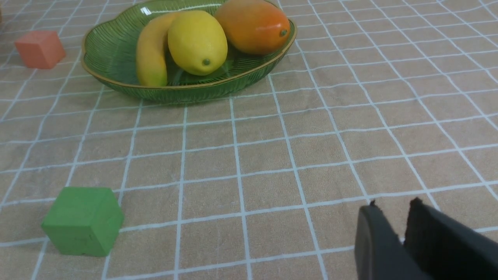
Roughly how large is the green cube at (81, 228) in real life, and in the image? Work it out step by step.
Real size ≈ 4.7 cm
Endpoints: (80, 255), (84, 187)
Apparent size = sqrt((84 - 80)^2 + (255 - 187)^2) = 68 px
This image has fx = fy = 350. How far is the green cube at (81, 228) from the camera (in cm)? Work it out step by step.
Depth = focal length * real size / apparent size = 350 * 4.7 / 68 = 24.2 cm
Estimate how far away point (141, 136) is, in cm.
34.3
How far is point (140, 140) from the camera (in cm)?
33.9
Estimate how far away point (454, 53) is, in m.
0.432
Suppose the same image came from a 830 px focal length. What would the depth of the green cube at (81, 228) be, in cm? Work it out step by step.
Depth = focal length * real size / apparent size = 830 * 4.7 / 68 = 57.4 cm
